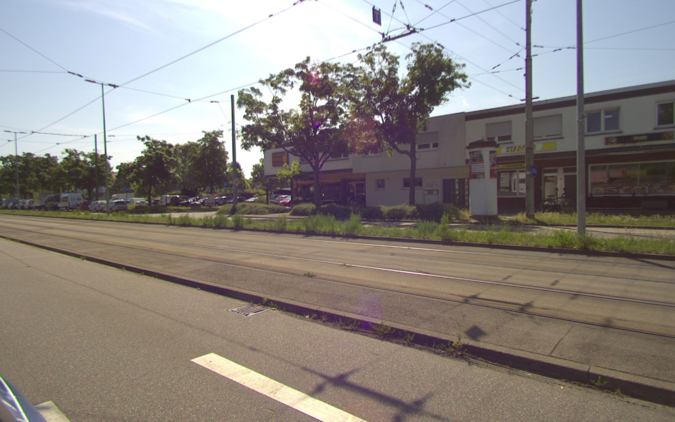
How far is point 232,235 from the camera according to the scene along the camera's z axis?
50.5 feet

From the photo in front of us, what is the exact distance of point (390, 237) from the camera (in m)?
12.3

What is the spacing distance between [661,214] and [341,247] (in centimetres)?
1764

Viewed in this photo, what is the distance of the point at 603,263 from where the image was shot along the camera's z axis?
8058 millimetres

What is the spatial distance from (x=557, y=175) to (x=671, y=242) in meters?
19.9

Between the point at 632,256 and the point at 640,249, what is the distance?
1.05ft

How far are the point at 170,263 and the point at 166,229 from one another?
11545 mm

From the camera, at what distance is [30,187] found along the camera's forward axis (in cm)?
7582

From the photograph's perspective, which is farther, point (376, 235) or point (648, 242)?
point (376, 235)

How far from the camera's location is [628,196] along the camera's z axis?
24.3m

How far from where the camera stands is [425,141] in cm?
3017

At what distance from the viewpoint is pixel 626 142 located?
74.2ft

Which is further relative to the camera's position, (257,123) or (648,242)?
(257,123)

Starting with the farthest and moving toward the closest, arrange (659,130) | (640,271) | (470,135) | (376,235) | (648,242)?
(470,135), (659,130), (376,235), (648,242), (640,271)

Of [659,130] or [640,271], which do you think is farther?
[659,130]

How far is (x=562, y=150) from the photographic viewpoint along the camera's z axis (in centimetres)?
2458

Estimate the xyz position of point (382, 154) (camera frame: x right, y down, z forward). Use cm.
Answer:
(369, -458, 3245)

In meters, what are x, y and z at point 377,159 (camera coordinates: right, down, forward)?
(3.33, -4.22, 32.80)

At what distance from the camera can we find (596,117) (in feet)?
93.0

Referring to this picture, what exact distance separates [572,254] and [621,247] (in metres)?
0.98

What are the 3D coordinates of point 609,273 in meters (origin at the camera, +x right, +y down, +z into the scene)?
(4.78, 1.07, 7.10)

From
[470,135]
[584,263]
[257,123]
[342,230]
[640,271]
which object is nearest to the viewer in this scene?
[640,271]

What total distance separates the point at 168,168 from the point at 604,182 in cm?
4168
